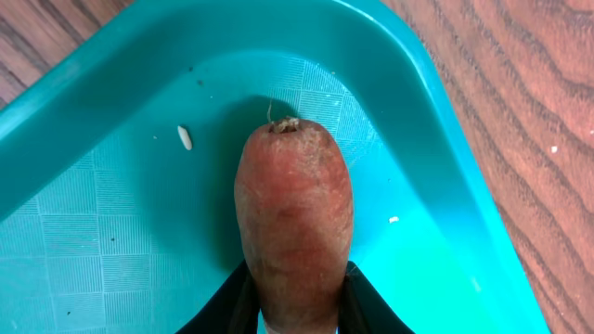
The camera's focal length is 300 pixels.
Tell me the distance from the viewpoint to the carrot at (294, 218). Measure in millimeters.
71 mm
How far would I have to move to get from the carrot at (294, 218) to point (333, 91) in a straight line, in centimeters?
3.9 cm
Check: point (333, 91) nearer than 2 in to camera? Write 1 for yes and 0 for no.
0
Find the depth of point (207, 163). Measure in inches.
3.3 in
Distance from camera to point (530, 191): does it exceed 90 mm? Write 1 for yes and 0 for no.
1
